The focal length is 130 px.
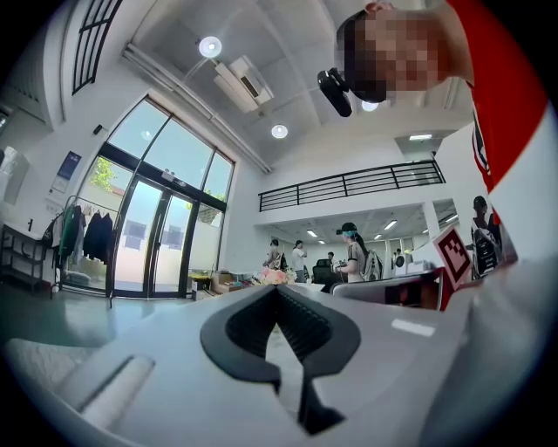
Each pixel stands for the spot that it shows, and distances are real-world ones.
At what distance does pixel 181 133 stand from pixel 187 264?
3442 millimetres

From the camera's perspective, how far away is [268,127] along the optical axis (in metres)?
4.430

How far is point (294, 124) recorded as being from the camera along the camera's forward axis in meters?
4.349

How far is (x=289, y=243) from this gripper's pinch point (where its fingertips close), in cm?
731.6

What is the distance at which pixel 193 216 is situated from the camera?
2991 millimetres

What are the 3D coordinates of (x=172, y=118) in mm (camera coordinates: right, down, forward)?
(-2750, -2713, 2378)

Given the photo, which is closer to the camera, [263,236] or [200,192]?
[200,192]

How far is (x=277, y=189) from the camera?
15.772 ft

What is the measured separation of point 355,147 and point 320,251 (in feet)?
16.981

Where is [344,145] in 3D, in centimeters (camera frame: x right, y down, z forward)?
(239.8, -265.0, 393.7)

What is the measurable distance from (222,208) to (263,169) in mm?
2500

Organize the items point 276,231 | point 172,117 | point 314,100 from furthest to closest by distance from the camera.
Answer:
point 276,231
point 314,100
point 172,117

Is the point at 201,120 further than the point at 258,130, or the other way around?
the point at 258,130

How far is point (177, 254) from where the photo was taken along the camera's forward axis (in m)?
2.565

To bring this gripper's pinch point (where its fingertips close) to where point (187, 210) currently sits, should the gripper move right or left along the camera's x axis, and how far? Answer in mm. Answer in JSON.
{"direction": "left", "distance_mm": 2213}

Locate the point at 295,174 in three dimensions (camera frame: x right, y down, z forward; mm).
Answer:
(685, -1711, 4630)

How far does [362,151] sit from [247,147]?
388.8 cm

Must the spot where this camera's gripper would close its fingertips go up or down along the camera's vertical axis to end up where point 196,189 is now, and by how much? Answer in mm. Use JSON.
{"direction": "up", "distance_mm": 865}

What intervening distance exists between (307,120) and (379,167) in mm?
3070

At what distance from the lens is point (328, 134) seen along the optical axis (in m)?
4.343

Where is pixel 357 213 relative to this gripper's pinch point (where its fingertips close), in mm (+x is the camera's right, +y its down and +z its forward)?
(2247, -259, 3188)

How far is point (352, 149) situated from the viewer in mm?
3772

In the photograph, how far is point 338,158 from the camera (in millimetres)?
3948

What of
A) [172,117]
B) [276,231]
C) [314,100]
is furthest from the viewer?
[276,231]

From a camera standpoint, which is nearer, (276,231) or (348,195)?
(348,195)

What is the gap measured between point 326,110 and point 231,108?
341.6 centimetres

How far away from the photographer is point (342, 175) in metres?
3.689
